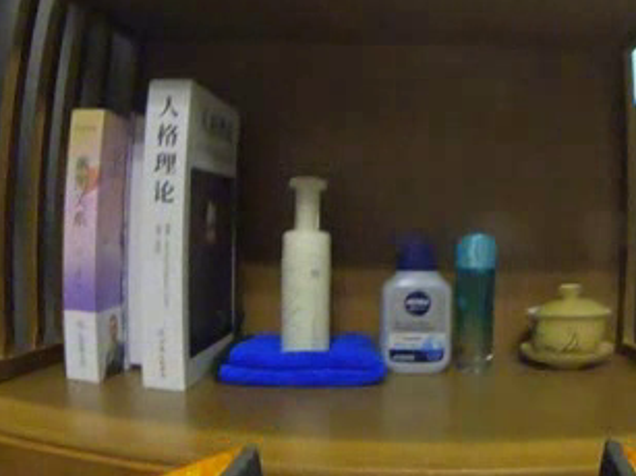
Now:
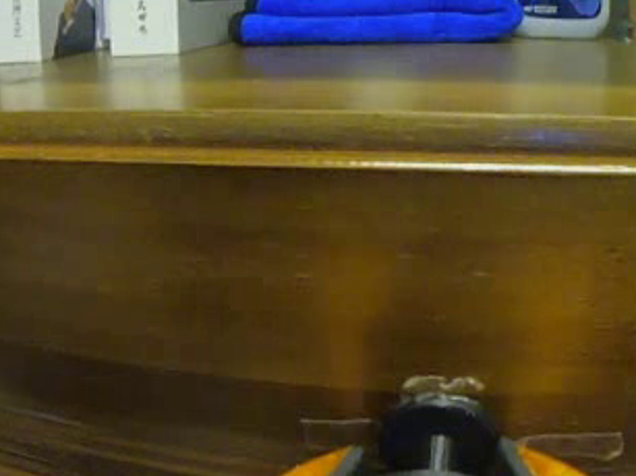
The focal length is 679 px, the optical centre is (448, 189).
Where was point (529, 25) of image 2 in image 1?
[397, 369]
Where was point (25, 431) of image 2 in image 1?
out of view
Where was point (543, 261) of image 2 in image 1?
out of view
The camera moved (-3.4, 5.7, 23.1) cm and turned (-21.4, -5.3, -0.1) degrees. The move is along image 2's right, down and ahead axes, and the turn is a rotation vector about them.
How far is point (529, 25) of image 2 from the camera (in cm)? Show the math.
Same point in image 1: (397, 369)
Lens distortion: too large to triangulate
Depth by eye ≈ 35.6 cm
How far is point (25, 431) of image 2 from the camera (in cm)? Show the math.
Same point in image 1: out of view, so can't triangulate
Depth by eye ≈ 15.5 cm
